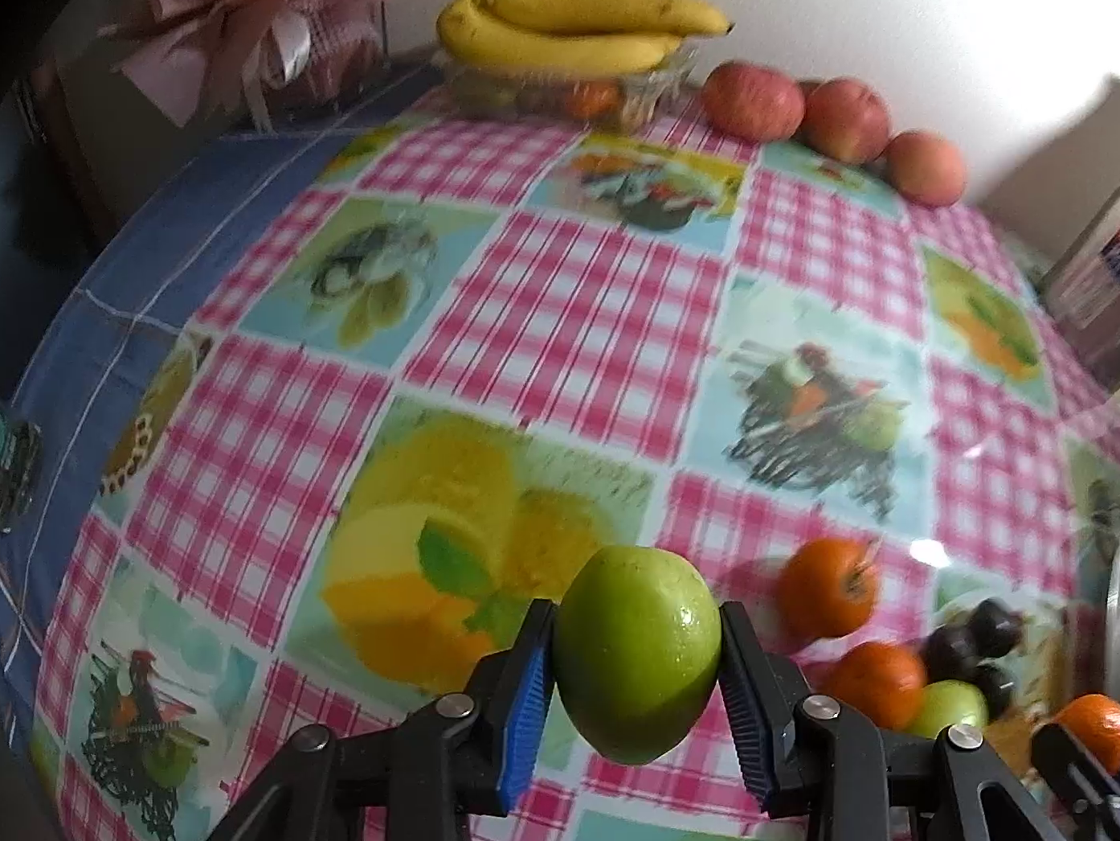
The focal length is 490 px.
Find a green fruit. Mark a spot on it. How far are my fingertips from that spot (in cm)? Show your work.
Where the fingertips would meet: pixel (630, 611), depth ≈ 13.1 cm
Green fruit: pixel (637, 657), depth ≈ 8.8 cm
Forward = object depth - fingertip depth = 8.8 - 13.1 = -4.3 cm
Right of the fingertips ≈ 0.1 cm
Down from the fingertips ≈ -0.2 cm
Distance = sqrt(forward^2 + right^2 + down^2) = sqrt((-4.3)^2 + 0.1^2 + (-0.2)^2) = 4.3 cm
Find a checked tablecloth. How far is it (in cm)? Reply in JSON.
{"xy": [591, 303], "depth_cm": 21.5}
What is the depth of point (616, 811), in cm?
13.6
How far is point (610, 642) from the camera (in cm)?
8.9
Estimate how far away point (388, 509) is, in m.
0.168
